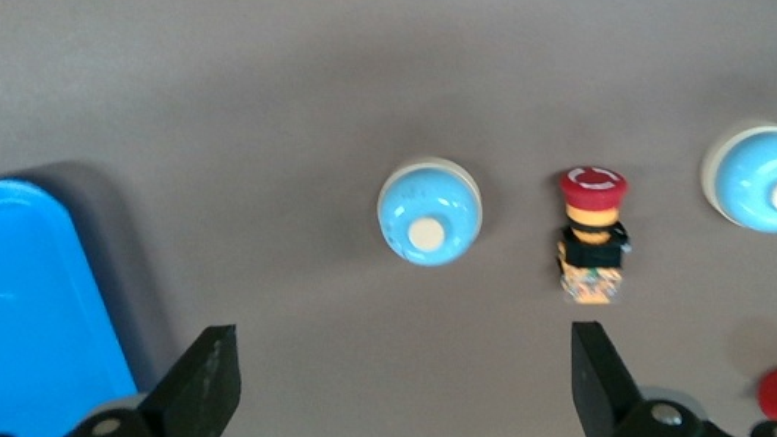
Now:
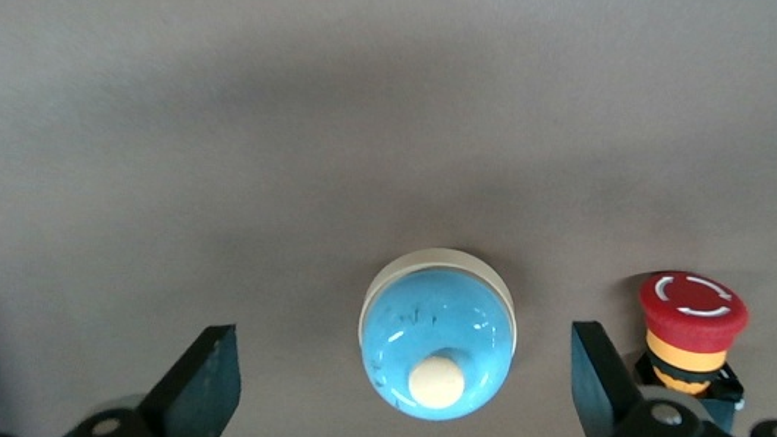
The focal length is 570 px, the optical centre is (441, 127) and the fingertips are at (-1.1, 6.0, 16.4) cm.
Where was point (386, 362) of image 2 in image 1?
[394, 226]
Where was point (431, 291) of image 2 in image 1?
[423, 179]
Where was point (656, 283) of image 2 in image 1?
[570, 172]
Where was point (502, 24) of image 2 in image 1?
[461, 7]
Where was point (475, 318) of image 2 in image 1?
[452, 198]
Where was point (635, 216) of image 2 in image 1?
[559, 131]
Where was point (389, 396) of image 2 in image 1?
[397, 248]
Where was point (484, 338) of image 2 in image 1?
[458, 209]
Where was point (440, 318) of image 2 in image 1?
[429, 196]
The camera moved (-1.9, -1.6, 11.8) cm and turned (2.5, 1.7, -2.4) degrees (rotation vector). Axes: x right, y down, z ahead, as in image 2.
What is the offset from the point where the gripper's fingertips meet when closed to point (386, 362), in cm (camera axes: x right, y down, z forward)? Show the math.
In image 1: (394, 226)
Lens distortion: small
With the camera's turn undone = (394, 226) rotated by (-2.5, -1.7, 2.4) degrees = (372, 250)
Shift in y = 250 - 362 = -112 px
Pixels from centre = 250 - 127 = 123 px
Depth = (focal length * move down - pixels from centre * move ahead) / shift = (570 * (-1.6) - 123 * 11.8) / (-112) = (-912 - 1451.4) / (-112) = -2363.4 / (-112) = 21.1 cm
Right of the camera = (x - centre x) * depth / focal length = (386 - 441) * 21.1 / 570 = -2.0 cm
Down from the camera = (y - centre y) * depth / focal length = (362 - 127) * 21.1 / 570 = 8.7 cm
From the fingertips = (right, down, depth) - fingertips = (-2.0, 8.7, 21.1) - (-1.1, 6.0, 16.4) = (-0.9, 2.7, 4.7) cm
Would the fingertips close on that exact spot? no
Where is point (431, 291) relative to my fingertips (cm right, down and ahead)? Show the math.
In image 1: (423, 179)
Lens distortion: small
With the camera's turn undone = (423, 179) rotated by (-2.5, -1.7, 2.4) degrees = (403, 203)
Shift in y = 203 - 291 = -88 px
Pixels from centre = 203 - 127 = 76 px
Depth = (focal length * move down - pixels from centre * move ahead) / shift = (570 * (-1.6) - 76 * 11.8) / (-88) = (-912 - 896.8) / (-88) = -1808.8 / (-88) = 20.6 cm
Right of the camera = (x - centre x) * depth / focal length = (431 - 441) * 20.6 / 570 = -0.4 cm
Down from the camera = (y - centre y) * depth / focal length = (291 - 127) * 20.6 / 570 = 5.9 cm
From the fingertips = (right, down, depth) - fingertips = (-0.4, 5.9, 20.6) - (-1.1, 6.0, 16.4) = (0.7, -0.1, 4.2) cm
Would the fingertips close on that exact spot? no
